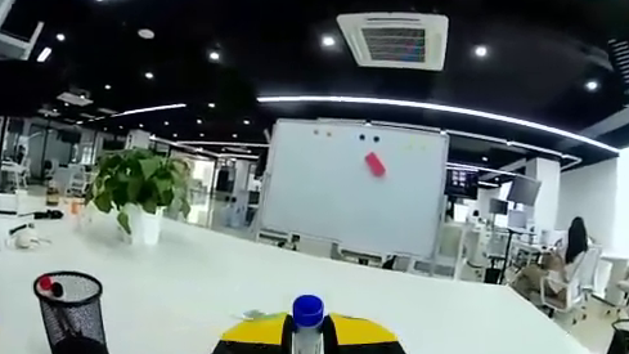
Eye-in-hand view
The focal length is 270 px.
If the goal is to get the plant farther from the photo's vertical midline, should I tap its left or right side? Right
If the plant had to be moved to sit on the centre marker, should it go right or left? Right
